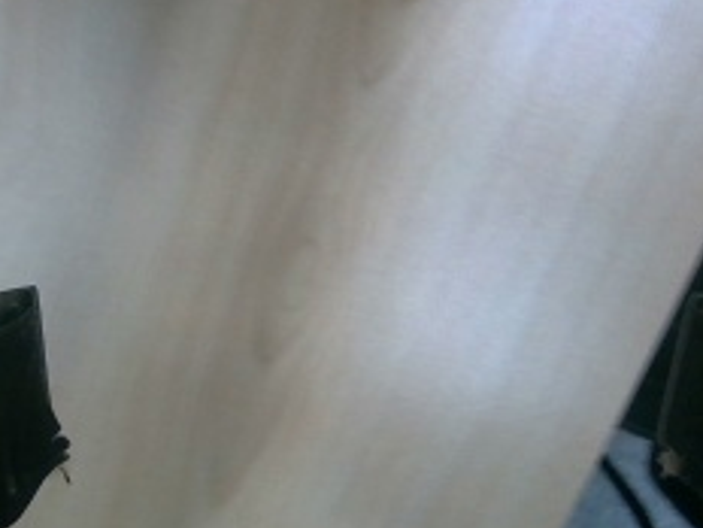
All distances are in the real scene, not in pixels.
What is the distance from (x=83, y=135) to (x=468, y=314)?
5.61 inches

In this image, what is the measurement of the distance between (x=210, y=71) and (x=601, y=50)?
126 mm

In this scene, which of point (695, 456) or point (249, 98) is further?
point (249, 98)

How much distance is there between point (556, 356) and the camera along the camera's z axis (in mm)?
232

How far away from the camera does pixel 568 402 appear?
234 millimetres

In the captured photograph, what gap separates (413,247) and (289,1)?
89mm

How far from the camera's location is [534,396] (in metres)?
0.233

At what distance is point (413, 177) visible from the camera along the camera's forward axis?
0.727ft

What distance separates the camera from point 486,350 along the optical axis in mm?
230

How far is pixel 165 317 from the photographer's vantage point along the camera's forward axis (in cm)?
22.3

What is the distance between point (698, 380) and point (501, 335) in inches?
5.50

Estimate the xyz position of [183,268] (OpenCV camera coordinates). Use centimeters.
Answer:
(-5.8, 0.2, 22.1)

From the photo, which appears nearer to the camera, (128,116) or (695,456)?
(695,456)

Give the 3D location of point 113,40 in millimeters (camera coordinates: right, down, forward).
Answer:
(-77, -72, 210)

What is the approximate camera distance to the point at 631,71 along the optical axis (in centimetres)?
22.3

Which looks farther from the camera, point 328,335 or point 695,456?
point 328,335

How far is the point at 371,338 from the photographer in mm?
227

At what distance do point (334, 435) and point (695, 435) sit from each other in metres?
0.154

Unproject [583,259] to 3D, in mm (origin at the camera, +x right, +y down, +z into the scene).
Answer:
(77, -1, 229)

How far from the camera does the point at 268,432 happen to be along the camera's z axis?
22.9 centimetres

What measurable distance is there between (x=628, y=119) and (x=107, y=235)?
0.580 ft
